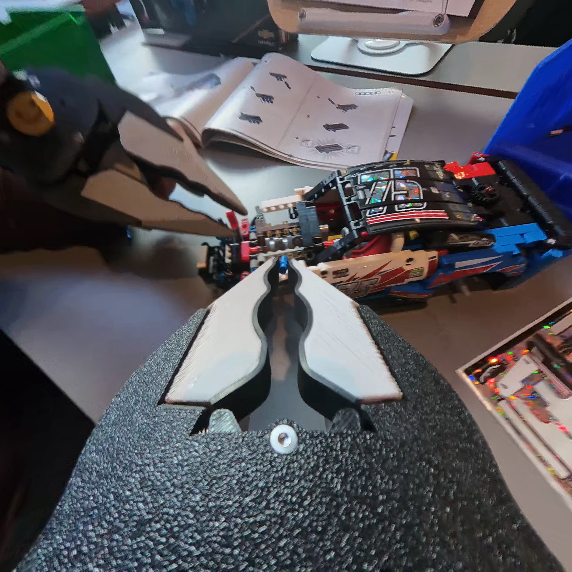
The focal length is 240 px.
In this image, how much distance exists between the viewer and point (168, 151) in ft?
0.548

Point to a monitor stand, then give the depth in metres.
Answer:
(380, 52), 0.425 metres

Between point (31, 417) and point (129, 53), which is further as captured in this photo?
point (129, 53)

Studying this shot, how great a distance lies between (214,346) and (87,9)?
1004mm

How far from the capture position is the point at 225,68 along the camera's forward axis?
392 mm

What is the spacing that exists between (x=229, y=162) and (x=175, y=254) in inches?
6.29

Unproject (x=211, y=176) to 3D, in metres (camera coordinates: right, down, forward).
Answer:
(-0.054, -0.080, 0.175)

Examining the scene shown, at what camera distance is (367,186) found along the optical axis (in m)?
0.185

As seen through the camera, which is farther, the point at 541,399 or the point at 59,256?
the point at 59,256

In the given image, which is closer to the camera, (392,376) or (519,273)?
(392,376)

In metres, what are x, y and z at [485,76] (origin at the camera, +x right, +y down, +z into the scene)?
(0.306, -0.322, 0.369)

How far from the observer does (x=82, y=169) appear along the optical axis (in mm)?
161

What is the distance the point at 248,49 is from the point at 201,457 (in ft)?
2.356

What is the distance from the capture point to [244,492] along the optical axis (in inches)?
1.74

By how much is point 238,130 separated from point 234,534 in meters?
0.373

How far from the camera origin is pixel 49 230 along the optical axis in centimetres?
27.1

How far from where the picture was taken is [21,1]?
2.167 ft

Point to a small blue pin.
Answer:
[282,265]

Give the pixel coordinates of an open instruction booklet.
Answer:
(303, 117)

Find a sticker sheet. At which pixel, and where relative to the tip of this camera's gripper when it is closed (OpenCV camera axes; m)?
(526, 387), offset (0.172, 0.086, 0.018)

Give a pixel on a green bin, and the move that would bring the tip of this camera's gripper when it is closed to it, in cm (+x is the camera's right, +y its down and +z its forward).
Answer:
[46,37], offset (-37.5, -37.5, 22.3)

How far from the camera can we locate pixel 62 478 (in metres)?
0.251
